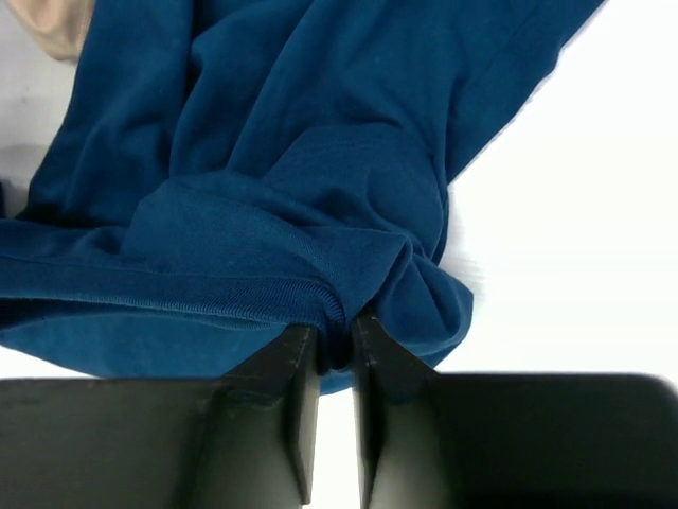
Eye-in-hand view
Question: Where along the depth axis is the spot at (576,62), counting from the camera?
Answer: It's roughly 19.2 cm from the lens.

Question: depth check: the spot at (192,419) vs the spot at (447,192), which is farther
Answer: the spot at (447,192)

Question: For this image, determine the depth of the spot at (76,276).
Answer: Estimated at 16.1 cm.

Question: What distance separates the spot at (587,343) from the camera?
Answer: About 22.4 cm.

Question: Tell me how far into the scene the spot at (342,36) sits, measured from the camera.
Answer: Depth: 19.4 cm.

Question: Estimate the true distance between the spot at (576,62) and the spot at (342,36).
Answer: It comes to 11.0 cm.

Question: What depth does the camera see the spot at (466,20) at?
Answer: I'd say 18.8 cm.

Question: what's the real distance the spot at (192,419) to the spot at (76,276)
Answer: Somewhere around 15.6 cm.

